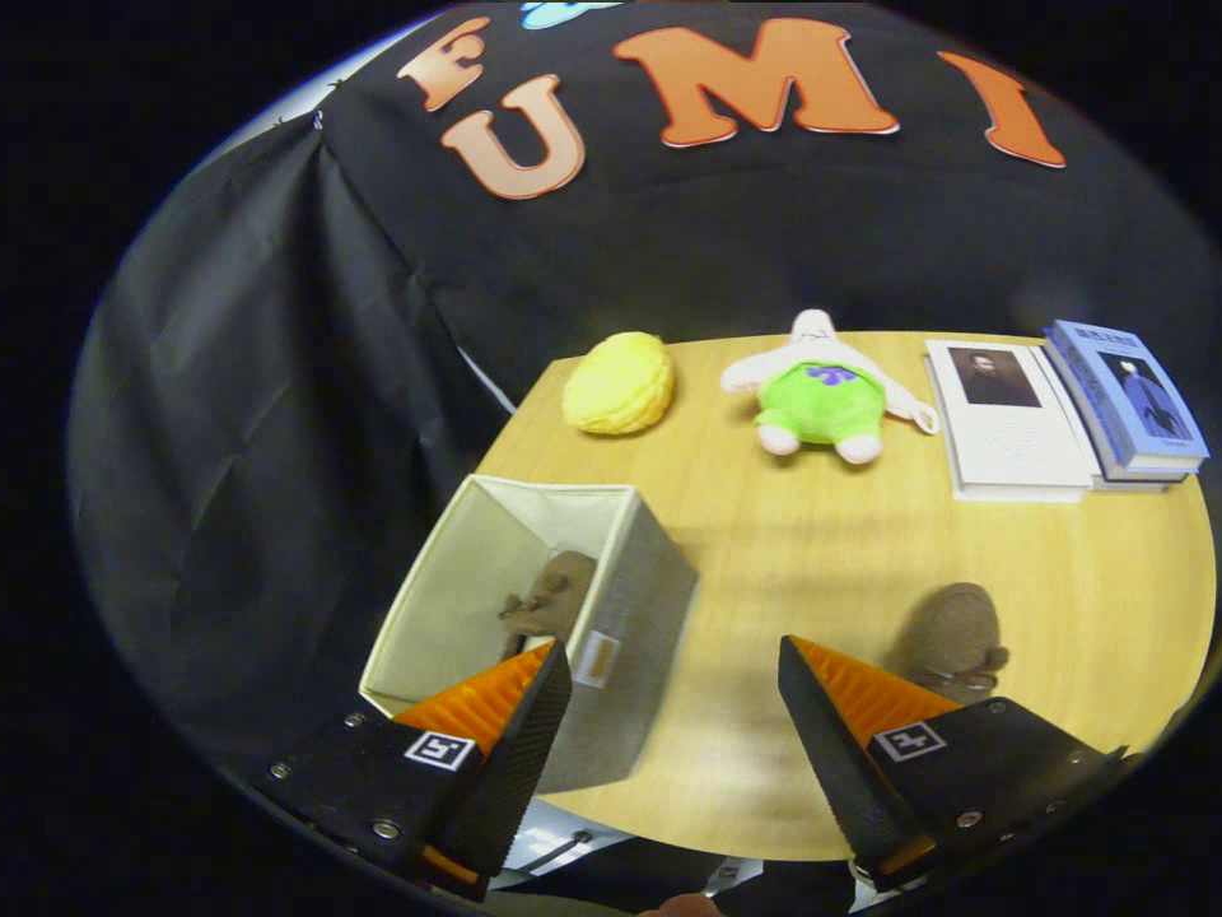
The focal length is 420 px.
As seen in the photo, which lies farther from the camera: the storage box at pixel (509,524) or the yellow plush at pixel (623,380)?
yellow plush
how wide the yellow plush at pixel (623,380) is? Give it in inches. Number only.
5.8
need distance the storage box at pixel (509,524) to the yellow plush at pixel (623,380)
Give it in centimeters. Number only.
26.1
